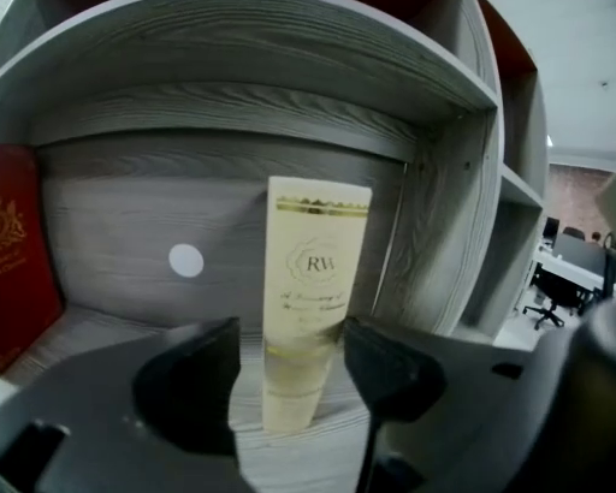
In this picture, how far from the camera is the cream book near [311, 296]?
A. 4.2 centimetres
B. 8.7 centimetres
B.
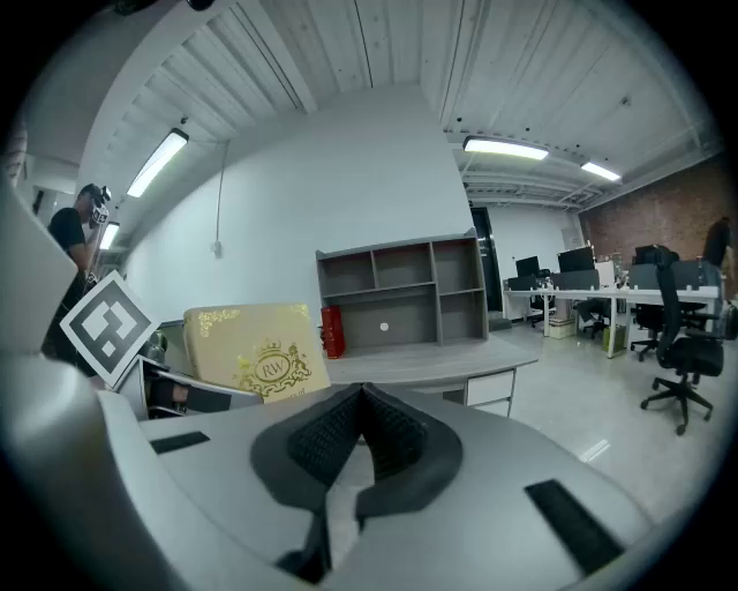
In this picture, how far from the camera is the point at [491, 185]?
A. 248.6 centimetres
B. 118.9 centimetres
A.
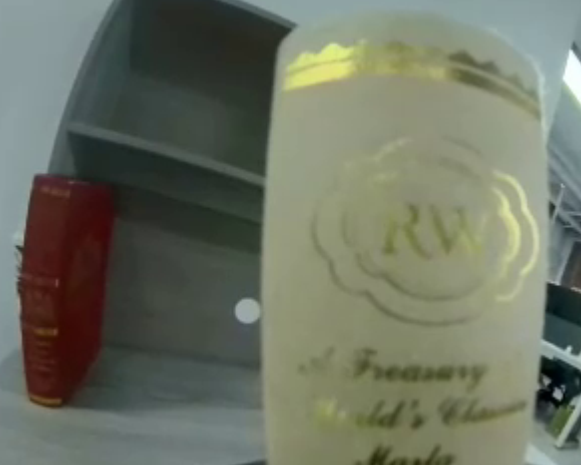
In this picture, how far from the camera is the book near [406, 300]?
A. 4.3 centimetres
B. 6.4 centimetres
A.
